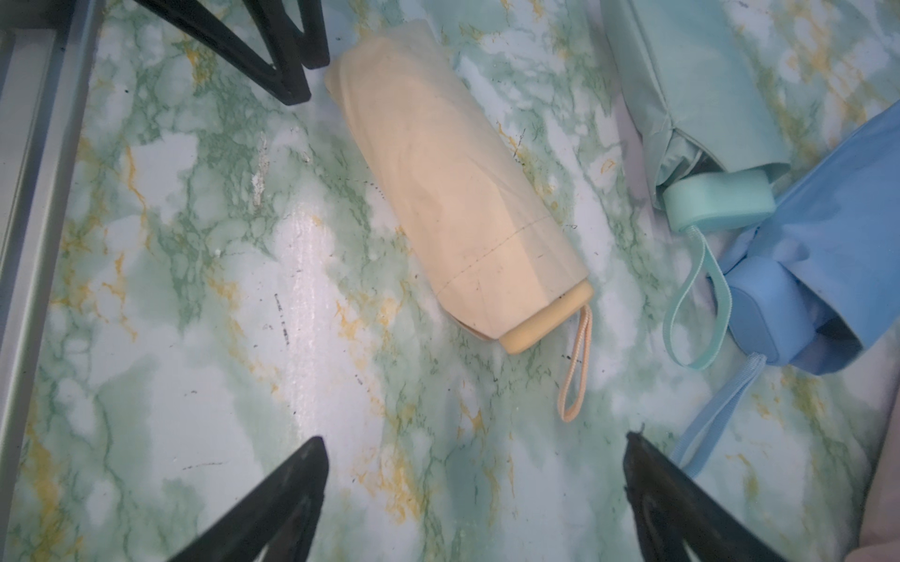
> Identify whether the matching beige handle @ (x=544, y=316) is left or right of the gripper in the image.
right
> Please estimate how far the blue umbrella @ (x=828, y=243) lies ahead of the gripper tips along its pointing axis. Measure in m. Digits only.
0.086
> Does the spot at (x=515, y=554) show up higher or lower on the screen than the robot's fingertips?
lower
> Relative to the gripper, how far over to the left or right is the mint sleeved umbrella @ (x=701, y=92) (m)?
0.119 right
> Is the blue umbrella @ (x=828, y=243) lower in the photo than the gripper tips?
no
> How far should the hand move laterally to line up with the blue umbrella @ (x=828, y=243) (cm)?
18.0 right
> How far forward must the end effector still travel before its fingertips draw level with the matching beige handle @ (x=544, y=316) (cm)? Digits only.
5.8
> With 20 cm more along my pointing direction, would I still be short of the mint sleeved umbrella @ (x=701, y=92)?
no
